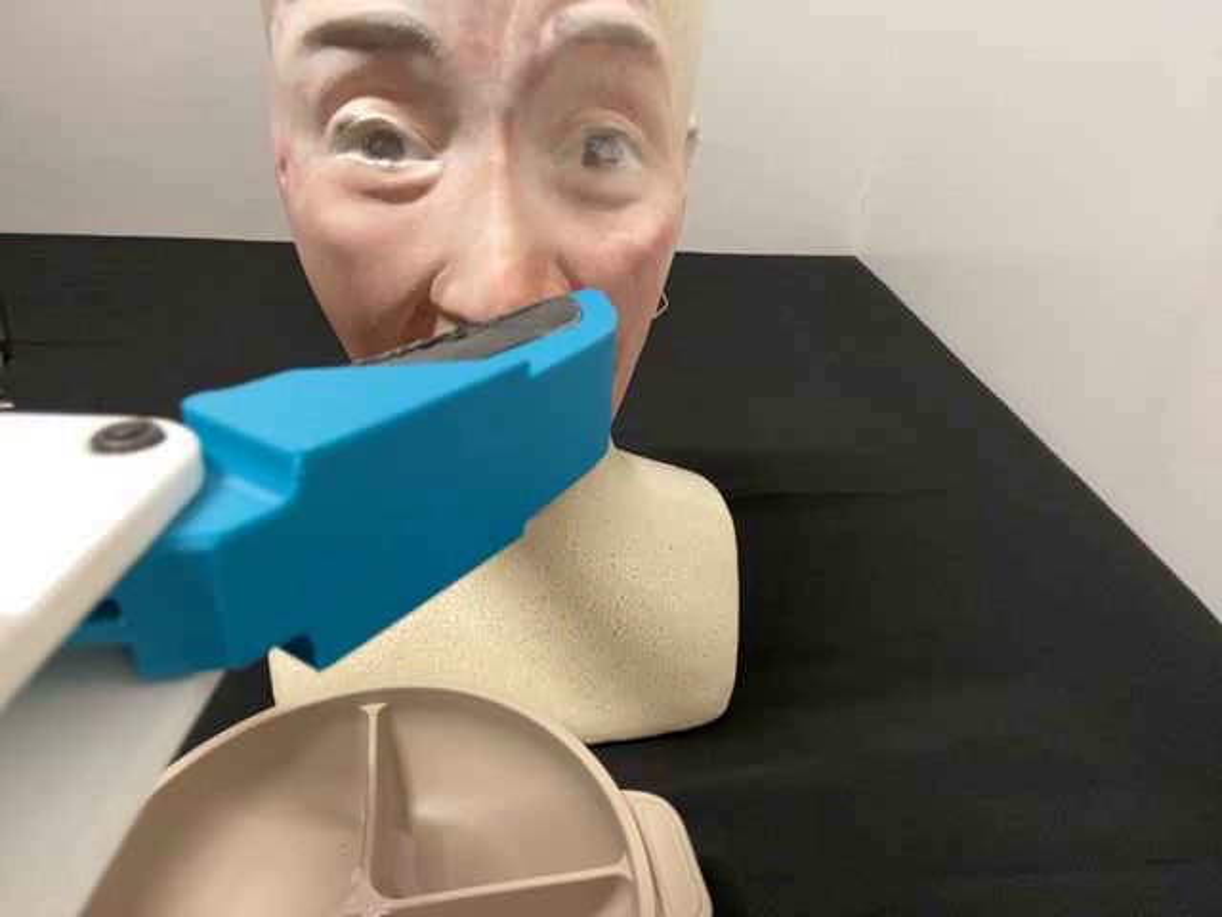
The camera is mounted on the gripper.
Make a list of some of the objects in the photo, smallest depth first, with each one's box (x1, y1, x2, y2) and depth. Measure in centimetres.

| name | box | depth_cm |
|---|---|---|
| mannequin head | [265, 0, 703, 405] | 21.7 |
| beige divided plate | [86, 688, 712, 917] | 31.7 |

